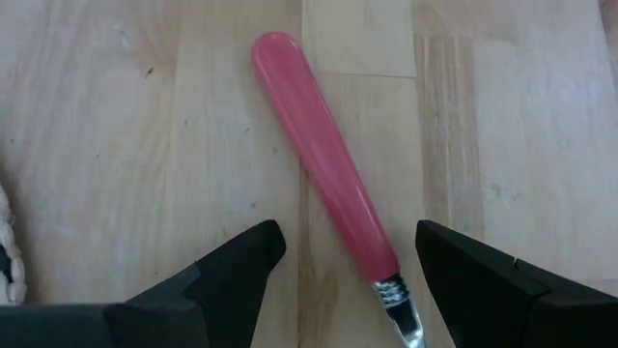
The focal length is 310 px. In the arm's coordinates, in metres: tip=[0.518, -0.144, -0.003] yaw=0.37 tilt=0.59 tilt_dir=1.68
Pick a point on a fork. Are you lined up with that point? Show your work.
Fork: pixel (326, 161)
Where the gripper would land: (340, 231)
Error right in the image ≈ -0.007 m
Error up in the image ≈ 0.022 m
Image right, in the arm's axes = (cos(yaw), sin(yaw)) = (cos(0.37), sin(0.37)) = (0.932, 0.362)
Image up, in the arm's axes = (-sin(yaw), cos(yaw)) = (-0.362, 0.932)
Move = error right * image right + error up * image up = -0.007 * (0.932, 0.362) + 0.022 * (-0.362, 0.932) = (-0.014, 0.018) m
Goal = tip + move = (0.518, -0.144) + (-0.014, 0.018) = (0.504, -0.126) m
Length of the move = sqrt((-0.014)^2 + 0.018^2) = 0.023 m
Lined up (within 0.02 m)? 0.023 >= 0.02, so no
